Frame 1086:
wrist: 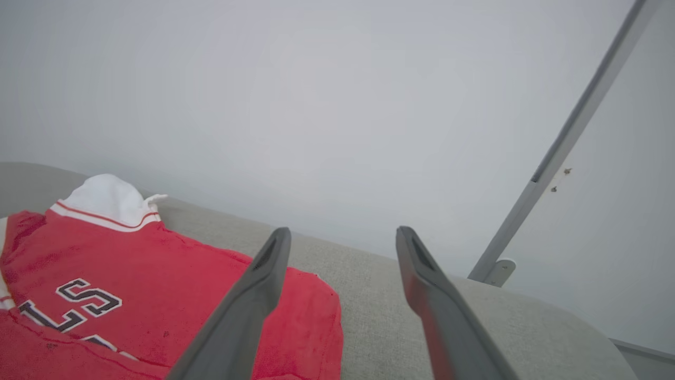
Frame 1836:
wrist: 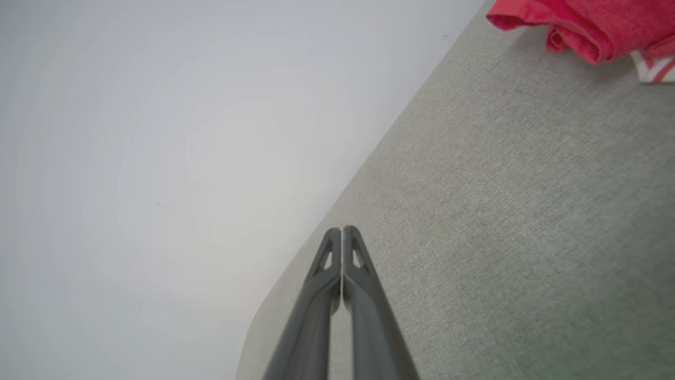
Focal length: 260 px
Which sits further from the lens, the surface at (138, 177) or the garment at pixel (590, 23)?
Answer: The surface at (138, 177) is more distant.
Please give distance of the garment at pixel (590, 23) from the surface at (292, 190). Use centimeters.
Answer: Best guess: 50.7cm.
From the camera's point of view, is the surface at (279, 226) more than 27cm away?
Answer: Yes
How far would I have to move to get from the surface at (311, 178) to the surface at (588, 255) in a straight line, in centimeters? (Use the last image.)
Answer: approx 47.8cm
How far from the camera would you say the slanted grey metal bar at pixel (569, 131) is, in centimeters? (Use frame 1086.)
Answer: The camera is 41.5cm from the slanted grey metal bar at pixel (569, 131).
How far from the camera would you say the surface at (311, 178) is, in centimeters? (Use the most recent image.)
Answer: The camera is 56.4cm from the surface at (311, 178).
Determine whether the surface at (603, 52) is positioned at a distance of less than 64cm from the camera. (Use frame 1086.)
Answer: Yes
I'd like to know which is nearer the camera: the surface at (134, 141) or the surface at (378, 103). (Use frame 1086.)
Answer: The surface at (378, 103) is in front.
